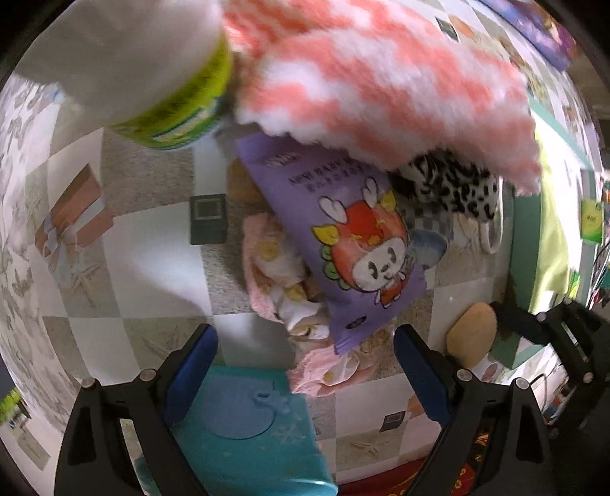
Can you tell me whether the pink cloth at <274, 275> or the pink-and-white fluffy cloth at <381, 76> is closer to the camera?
the pink-and-white fluffy cloth
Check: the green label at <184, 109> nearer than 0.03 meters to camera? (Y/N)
N
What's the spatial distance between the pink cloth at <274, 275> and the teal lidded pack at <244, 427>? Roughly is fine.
roughly 0.07 meters
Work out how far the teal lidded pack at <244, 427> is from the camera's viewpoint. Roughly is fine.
roughly 0.08 meters
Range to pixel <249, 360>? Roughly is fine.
roughly 0.13 meters
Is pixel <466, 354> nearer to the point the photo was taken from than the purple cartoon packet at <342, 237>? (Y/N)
N
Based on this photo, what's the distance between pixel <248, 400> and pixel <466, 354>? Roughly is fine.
roughly 0.15 meters
